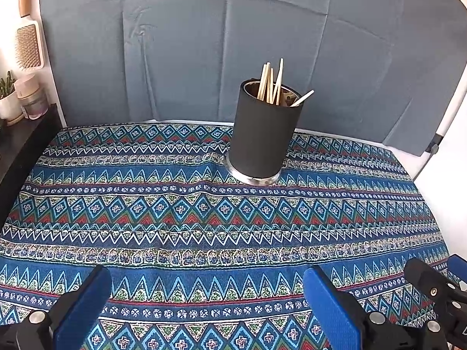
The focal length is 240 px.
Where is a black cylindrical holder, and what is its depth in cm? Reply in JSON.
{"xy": [263, 130], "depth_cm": 35.5}
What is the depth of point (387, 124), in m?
0.53
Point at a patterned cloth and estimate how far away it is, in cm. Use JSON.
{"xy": [207, 324], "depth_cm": 27.5}
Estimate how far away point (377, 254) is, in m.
0.36
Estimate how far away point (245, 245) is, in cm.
35.6
